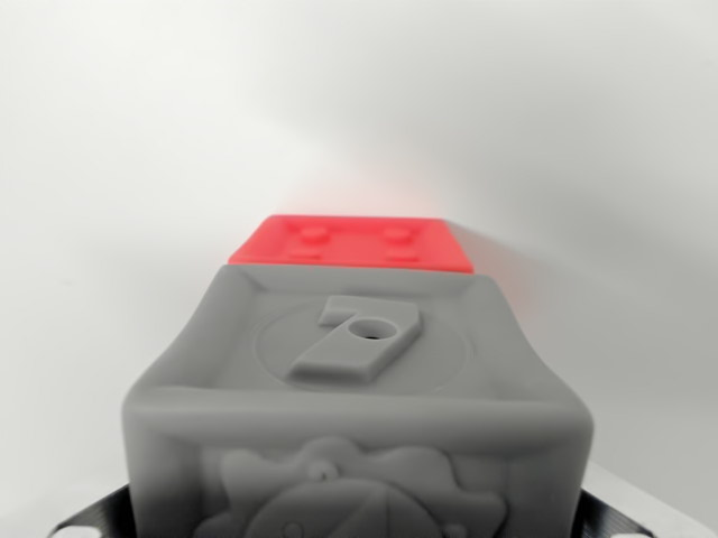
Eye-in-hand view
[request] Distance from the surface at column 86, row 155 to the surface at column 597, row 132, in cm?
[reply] 14.8 cm
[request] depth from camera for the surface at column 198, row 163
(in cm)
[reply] 16.7 cm
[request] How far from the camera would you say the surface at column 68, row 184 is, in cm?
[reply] 16.9 cm
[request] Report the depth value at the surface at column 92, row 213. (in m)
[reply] 0.172 m
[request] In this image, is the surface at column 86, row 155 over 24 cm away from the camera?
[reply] no
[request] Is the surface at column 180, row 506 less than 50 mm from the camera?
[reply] no
